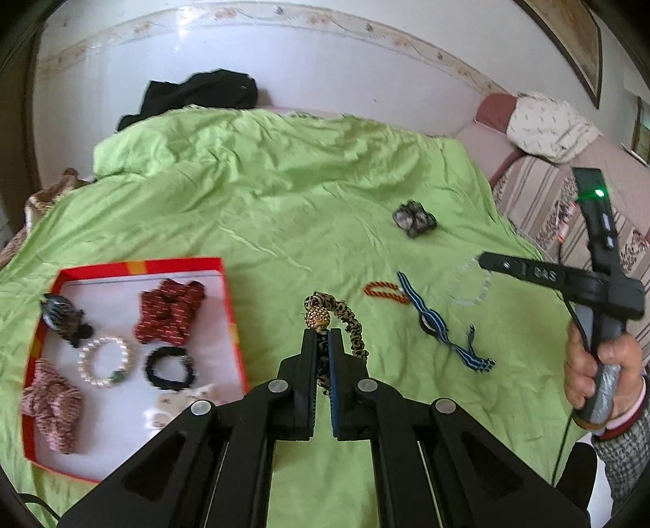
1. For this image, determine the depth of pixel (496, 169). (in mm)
Approx. 664 millimetres
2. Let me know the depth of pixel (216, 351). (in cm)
Approx. 23.7 centimetres
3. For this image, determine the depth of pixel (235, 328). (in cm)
Approx. 23.8 centimetres
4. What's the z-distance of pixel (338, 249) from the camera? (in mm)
Approx. 418 millimetres
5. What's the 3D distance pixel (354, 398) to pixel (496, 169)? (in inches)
Approx. 36.5 inches
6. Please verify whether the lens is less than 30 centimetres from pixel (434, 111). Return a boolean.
False
